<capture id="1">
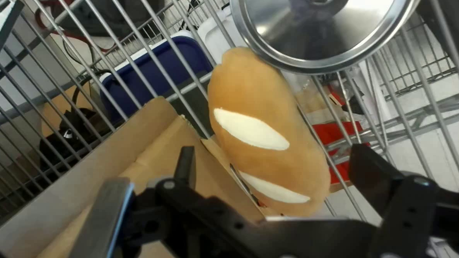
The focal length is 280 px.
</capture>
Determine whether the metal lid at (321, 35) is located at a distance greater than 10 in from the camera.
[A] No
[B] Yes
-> A
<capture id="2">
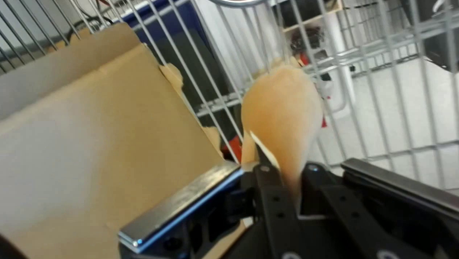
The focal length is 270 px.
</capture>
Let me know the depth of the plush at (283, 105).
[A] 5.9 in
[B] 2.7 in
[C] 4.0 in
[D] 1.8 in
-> A
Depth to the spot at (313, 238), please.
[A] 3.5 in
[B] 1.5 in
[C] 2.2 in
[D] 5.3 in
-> A
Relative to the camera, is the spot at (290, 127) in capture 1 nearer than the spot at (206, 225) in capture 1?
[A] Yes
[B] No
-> B
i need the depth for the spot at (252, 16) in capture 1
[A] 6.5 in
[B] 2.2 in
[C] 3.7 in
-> A
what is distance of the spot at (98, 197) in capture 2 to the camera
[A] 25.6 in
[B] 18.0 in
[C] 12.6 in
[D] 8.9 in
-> D
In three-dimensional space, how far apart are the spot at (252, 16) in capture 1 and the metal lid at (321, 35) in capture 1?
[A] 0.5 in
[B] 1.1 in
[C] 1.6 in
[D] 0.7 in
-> C
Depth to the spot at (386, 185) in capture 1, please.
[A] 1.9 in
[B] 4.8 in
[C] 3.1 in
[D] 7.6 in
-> B
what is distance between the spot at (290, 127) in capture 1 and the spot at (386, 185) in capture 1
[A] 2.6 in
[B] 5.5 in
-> A
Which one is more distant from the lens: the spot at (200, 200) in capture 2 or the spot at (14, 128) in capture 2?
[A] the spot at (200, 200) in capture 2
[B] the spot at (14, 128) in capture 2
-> B
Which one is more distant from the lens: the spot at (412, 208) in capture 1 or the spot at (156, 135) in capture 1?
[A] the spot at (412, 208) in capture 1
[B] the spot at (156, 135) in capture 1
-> B
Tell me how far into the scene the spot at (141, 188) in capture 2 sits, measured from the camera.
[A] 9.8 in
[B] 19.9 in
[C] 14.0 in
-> A
